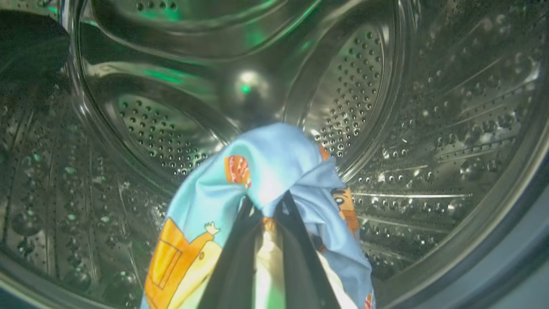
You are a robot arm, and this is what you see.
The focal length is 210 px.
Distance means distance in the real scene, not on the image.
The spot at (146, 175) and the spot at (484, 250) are 45.8 centimeters apart.
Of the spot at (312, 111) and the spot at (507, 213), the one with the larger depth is the spot at (312, 111).
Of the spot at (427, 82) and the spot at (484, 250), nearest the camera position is the spot at (484, 250).
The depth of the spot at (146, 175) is 39.1 centimeters.
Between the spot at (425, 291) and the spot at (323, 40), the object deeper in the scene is the spot at (323, 40).
